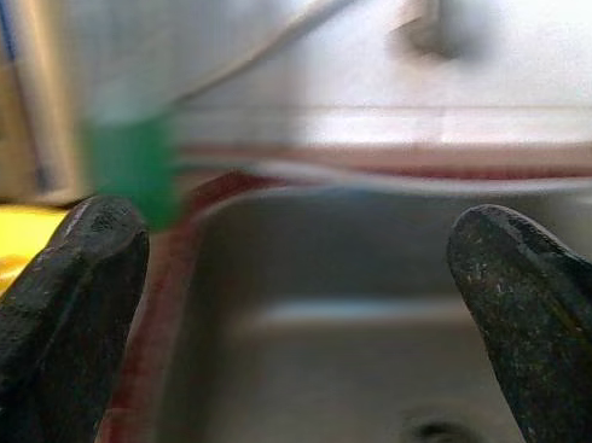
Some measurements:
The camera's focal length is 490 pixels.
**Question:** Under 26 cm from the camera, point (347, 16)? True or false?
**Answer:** false

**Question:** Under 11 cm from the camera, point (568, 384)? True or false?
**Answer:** true

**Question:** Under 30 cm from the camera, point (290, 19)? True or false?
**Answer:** false

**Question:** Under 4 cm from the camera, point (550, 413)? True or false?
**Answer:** false

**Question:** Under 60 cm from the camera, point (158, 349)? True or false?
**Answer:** true

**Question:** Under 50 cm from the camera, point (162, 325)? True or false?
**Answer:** true

